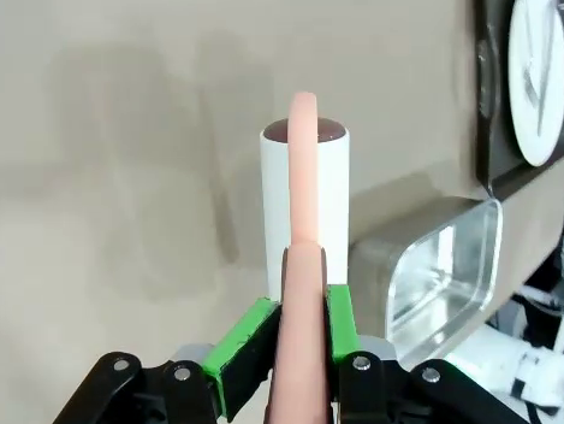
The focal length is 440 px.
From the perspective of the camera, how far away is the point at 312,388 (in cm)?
10.8

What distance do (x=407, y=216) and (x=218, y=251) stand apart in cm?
18.6

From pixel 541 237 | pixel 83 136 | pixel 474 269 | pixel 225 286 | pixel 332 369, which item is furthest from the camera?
pixel 541 237

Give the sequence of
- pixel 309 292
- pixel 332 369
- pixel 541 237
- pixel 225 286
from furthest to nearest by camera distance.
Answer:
1. pixel 541 237
2. pixel 225 286
3. pixel 309 292
4. pixel 332 369

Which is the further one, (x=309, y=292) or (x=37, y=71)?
(x=37, y=71)

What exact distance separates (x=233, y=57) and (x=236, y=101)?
1.03 inches

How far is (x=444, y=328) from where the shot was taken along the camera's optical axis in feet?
1.297

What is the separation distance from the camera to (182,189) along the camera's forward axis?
239 mm

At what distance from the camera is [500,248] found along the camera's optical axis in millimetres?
559

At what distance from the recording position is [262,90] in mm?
258

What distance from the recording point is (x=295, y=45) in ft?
0.870

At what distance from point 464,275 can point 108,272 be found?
365mm

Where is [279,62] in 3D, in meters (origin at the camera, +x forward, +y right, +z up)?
(0.261, -0.002, 0.093)

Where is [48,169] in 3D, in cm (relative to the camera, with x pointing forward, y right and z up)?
(19.0, -11.3, 2.0)

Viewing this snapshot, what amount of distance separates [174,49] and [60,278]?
5.26 inches

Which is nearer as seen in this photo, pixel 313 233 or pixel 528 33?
pixel 313 233

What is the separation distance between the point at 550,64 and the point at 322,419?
62.3 cm

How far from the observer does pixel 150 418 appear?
10.6 centimetres

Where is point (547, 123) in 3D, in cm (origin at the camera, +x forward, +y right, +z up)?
(55.0, 39.0, 12.7)

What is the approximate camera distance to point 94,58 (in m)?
0.191

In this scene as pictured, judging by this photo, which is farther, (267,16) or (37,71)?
(267,16)

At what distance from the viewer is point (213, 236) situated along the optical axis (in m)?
0.260

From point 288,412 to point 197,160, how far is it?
16.7 centimetres
